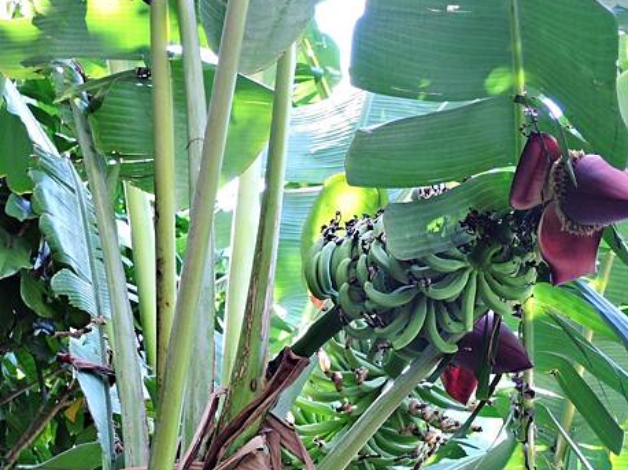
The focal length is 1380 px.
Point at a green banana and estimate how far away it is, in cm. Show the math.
Location: (469, 302)
Edge pixels: (466, 332), (472, 270)
Size in the image = √((472 - 466)² + (332 - 270)²) = 62 px
Physical size ≈ 13.0 cm
Depth = focal length × physical size / size in the image = 1380 × 13.0 / 62 = 289.4 cm
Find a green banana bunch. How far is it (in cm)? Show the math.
Location: (420, 281)
Edge pixels: (310, 287), (535, 278)
Size in the image = √((535 - 310)² + (287 - 278)²) = 225 px
Physical size ≈ 48.0 cm
Depth = focal length × physical size / size in the image = 1380 × 48.0 / 225 = 294.4 cm
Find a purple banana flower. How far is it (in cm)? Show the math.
Location: (573, 203)
Edge pixels: (531, 134), (595, 267)
Size in the image = √((595 - 531)² + (267 - 134)²) = 148 px
Physical size ≈ 30.1 cm
Depth = focal length × physical size / size in the image = 1380 × 30.1 / 148 = 280.7 cm
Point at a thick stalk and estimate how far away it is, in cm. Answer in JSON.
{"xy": [162, 176], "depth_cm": 291.7}
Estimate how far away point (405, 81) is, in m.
2.92
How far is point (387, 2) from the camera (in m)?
2.85
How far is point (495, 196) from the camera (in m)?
2.97
